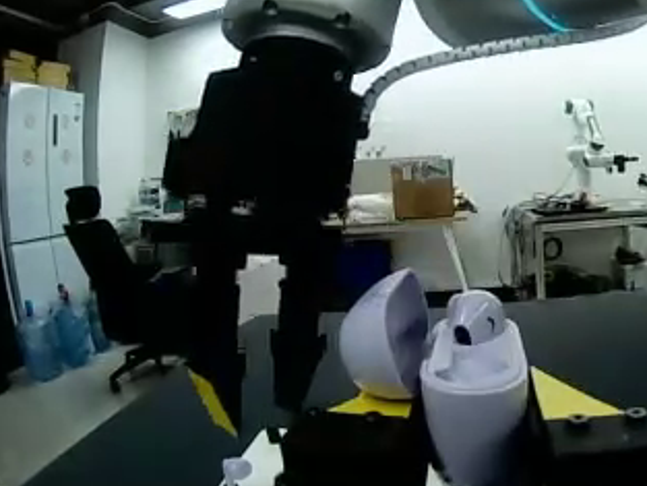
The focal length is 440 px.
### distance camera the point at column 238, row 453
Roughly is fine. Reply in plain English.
The camera sees the point at column 238, row 453 at a depth of 34 cm.

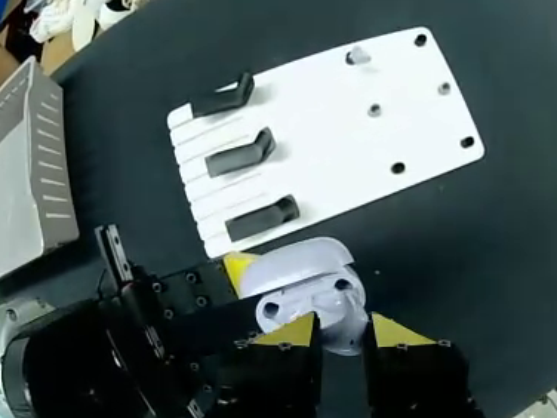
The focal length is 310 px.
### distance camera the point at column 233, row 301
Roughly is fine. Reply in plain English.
The camera sees the point at column 233, row 301 at a depth of 15 cm.

